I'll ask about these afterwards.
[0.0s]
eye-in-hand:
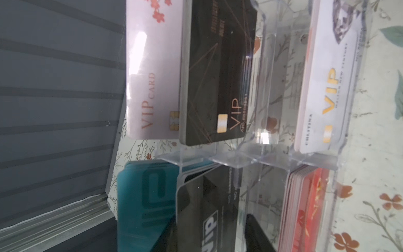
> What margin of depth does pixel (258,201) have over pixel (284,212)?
Relative to pixel (284,212), pixel (258,201) is further back by 0.066 meters.
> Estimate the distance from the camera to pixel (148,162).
From where the picture was taken, pixel (148,162) is about 0.108 meters away.
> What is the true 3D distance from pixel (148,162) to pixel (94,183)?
Straight-line distance, pixel (148,162) to pixel (94,183): 0.399 meters.
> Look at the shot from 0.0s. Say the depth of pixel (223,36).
From the lens, pixel (223,36) is about 0.098 meters away.
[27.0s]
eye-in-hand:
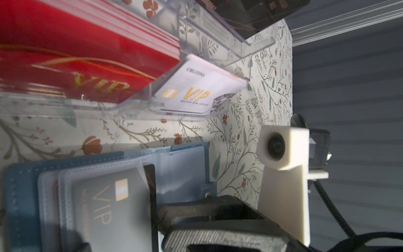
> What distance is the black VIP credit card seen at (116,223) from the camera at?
The black VIP credit card seen at (116,223) has a depth from the camera of 0.109 meters.
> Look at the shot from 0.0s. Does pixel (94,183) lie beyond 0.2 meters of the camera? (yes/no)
yes
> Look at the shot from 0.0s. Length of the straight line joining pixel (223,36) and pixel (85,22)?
A string stretched from pixel (223,36) to pixel (85,22) would measure 0.263 meters.
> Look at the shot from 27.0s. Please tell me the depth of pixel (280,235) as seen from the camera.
The distance between the camera and pixel (280,235) comes out to 0.125 meters.
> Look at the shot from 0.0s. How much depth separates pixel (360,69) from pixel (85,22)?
Seen from the camera, pixel (85,22) lies further off than pixel (360,69) by about 0.147 meters.
